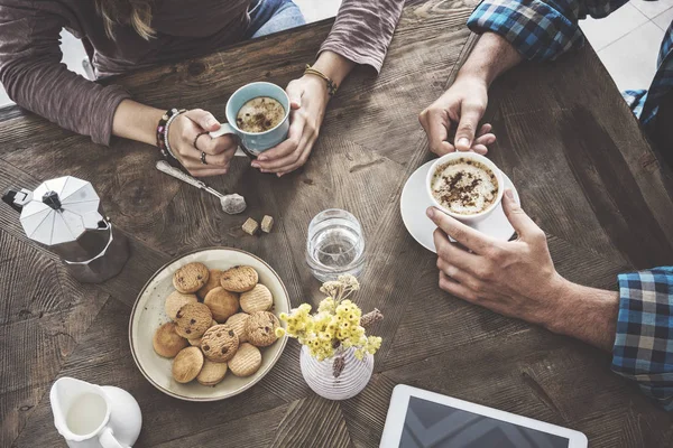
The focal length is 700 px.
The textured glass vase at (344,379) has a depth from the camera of 784 millimetres.
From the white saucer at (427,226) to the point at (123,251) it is 399 millimetres.
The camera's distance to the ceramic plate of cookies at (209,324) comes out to 849 millimetres.
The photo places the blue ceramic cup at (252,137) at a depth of 879 millimetres.
